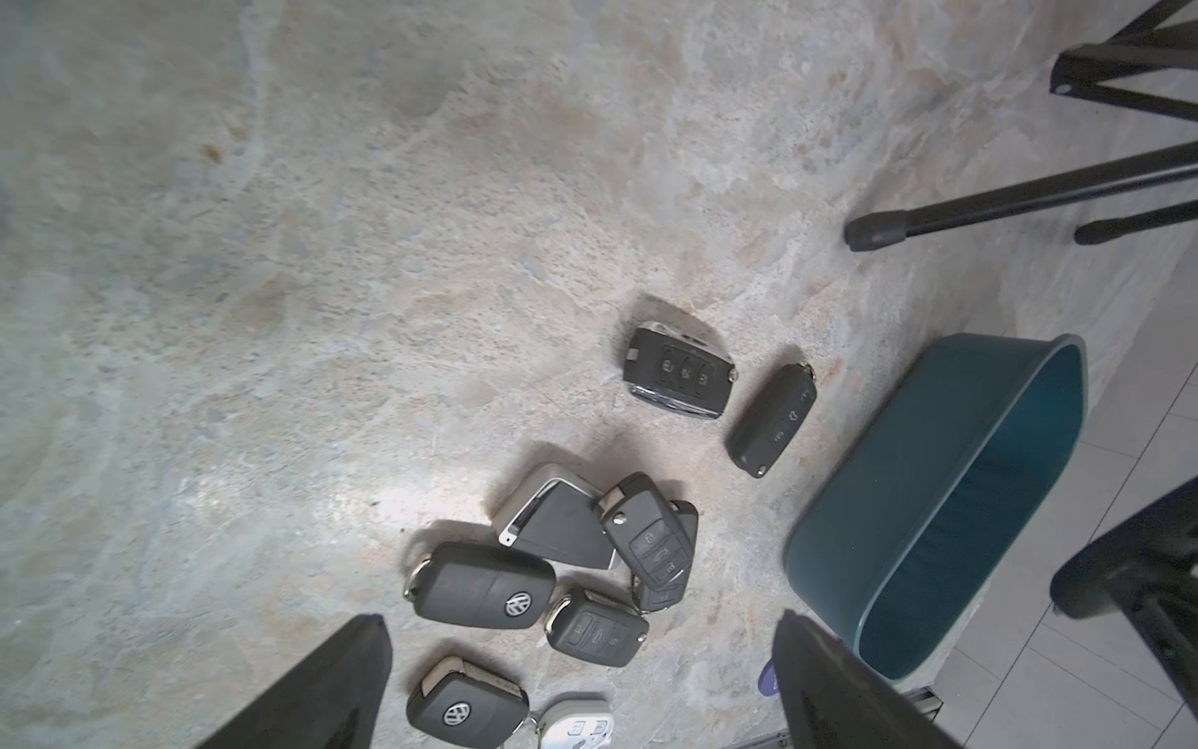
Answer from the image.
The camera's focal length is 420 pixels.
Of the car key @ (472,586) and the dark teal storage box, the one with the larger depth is the dark teal storage box.
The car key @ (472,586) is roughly 0.035 m across.
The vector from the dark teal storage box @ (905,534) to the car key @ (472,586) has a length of 0.252 m.
